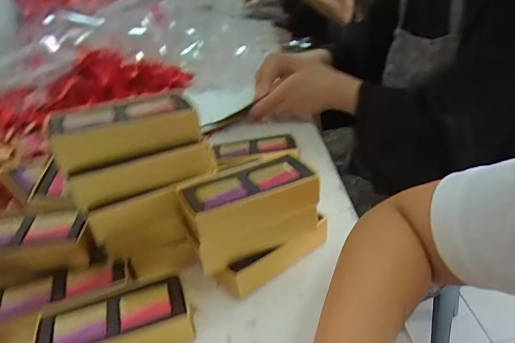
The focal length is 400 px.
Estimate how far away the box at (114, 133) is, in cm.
34.3
